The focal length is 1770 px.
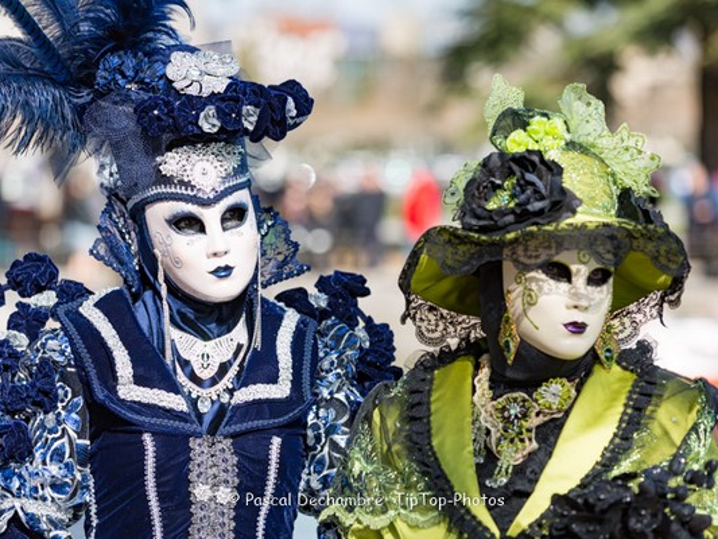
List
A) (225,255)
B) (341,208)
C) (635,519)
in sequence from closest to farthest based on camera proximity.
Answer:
(635,519) → (225,255) → (341,208)

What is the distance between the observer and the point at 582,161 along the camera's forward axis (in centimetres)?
382

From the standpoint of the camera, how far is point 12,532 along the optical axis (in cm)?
442

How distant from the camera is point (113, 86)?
182 inches

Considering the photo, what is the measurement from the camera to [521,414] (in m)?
3.85

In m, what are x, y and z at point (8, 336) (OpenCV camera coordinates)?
(-0.90, 0.17, 4.57)

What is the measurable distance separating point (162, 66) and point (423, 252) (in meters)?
1.02

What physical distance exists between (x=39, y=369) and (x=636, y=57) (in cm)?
1913

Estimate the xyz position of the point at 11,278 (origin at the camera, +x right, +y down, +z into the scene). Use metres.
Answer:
(-0.93, 0.02, 4.75)

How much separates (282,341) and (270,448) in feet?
1.00

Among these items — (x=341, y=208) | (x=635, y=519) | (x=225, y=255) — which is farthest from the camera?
(x=341, y=208)

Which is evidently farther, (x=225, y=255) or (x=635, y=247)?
(x=225, y=255)

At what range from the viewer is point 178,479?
4.44m

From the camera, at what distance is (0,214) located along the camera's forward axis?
19235 millimetres

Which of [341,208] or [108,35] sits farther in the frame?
[341,208]

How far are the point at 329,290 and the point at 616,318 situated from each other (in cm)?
109

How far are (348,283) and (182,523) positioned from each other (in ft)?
2.71

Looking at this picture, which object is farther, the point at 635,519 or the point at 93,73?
the point at 93,73

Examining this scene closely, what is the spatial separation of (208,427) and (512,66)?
63.0ft

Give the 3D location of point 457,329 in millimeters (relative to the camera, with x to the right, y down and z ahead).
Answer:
(229, 140, 4124)

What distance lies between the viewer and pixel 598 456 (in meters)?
3.73

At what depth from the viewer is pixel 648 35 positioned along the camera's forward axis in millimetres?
20236

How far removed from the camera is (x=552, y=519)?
3631 mm
